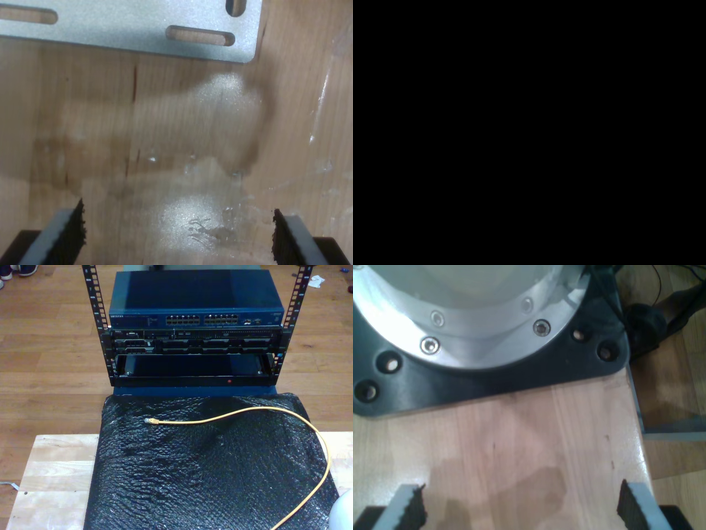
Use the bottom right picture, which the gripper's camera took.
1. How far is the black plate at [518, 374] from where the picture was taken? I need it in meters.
0.18 meters
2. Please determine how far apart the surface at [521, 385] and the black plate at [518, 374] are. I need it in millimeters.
6 millimeters
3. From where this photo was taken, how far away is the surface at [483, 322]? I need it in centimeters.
16 centimeters
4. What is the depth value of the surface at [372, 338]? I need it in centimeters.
17 centimeters
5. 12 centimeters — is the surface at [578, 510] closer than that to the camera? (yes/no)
no
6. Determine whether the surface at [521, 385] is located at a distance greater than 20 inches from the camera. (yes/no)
no
